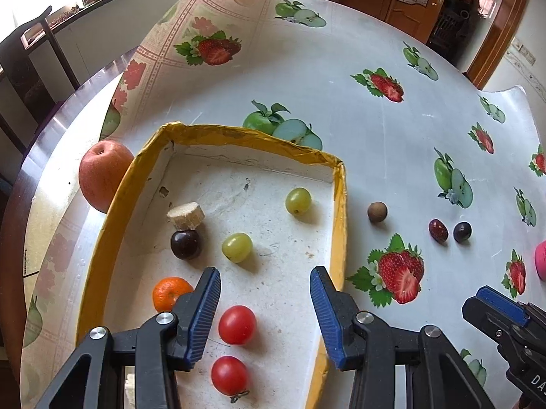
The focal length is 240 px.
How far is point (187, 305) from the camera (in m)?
0.09
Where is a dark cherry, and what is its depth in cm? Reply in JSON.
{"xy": [439, 232], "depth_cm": 21.6}
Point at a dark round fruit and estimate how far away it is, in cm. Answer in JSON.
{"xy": [185, 243], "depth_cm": 18.9}
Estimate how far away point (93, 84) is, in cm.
38.9
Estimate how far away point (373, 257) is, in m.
0.22
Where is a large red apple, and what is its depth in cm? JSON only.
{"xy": [106, 161], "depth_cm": 17.7}
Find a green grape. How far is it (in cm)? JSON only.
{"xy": [236, 246], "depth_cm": 19.3}
